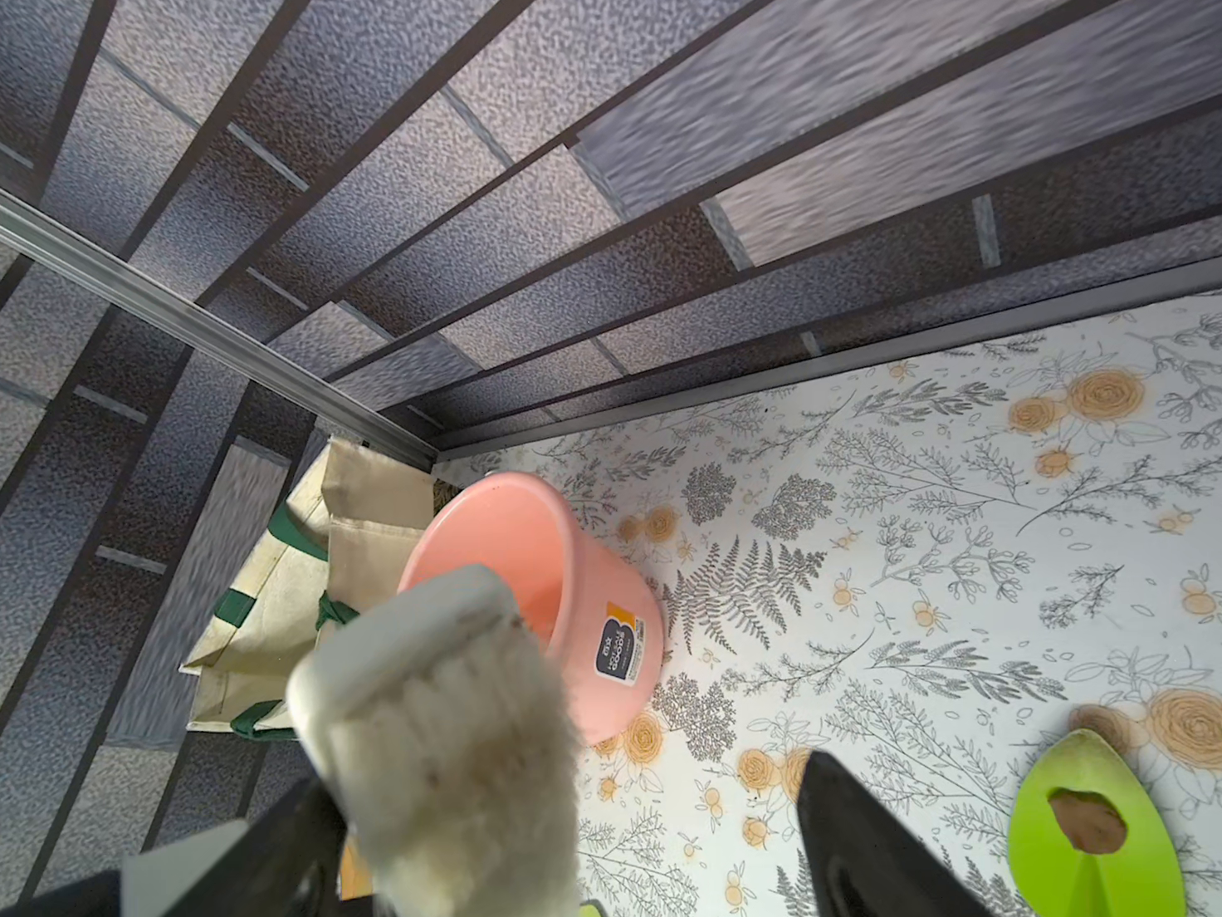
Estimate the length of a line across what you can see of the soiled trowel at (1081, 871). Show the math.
True size ≈ 8.1 cm
Edges: (1034, 908), (1158, 813)
Apparent size = sqrt((1158 - 1034)^2 + (908 - 813)^2) = 156 px
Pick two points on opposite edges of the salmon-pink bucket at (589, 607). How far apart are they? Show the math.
True size ≈ 23.7 cm
Edges: (442, 511), (654, 683)
Apparent size = sqrt((654 - 442)^2 + (683 - 511)^2) = 273 px
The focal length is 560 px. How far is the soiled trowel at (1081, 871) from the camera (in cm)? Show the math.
Distance from the camera = focal length * true size / apparent size = 560 * 8.1 / 156 = 29.1 cm
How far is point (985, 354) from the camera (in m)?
0.449
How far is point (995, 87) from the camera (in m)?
0.353
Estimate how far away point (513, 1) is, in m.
0.355
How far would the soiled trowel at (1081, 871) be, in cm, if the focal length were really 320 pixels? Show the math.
Distance from the camera = focal length * true size / apparent size = 320 * 8.1 / 156 = 16.6 cm
